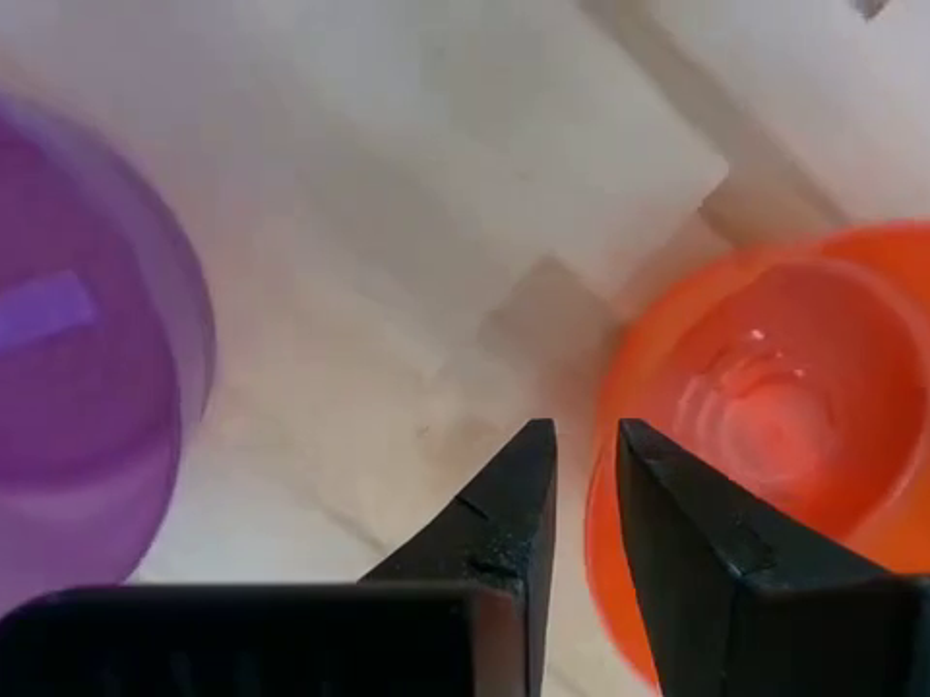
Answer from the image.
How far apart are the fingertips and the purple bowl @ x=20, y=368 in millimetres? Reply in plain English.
The distance separating the purple bowl @ x=20, y=368 from the fingertips is 137 millimeters.
